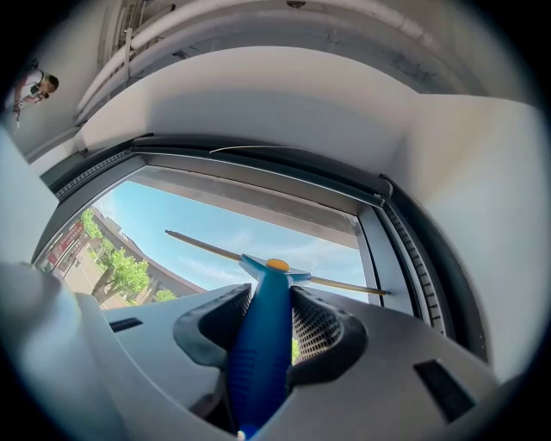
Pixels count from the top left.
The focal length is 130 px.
What's the distance from my viewpoint to the point at (282, 220)?
a. 0.06 metres b. 0.35 metres c. 0.11 metres d. 0.20 metres
b
Looking at this photo, is the point at (275, 184) or the point at (258, 218) farther from where the picture was taken?
a. the point at (275, 184) b. the point at (258, 218)
b
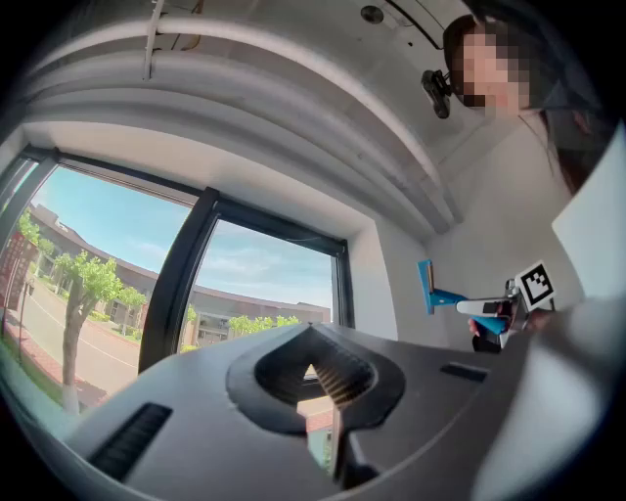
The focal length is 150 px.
What's the distance from my viewpoint to the point at (398, 222)?
a. 1.84 metres b. 2.95 metres c. 1.15 metres d. 0.72 metres
c
Looking at this photo, is the point at (327, 261) or the point at (262, 258) farther from where the picture was taken?
a. the point at (327, 261) b. the point at (262, 258)
a
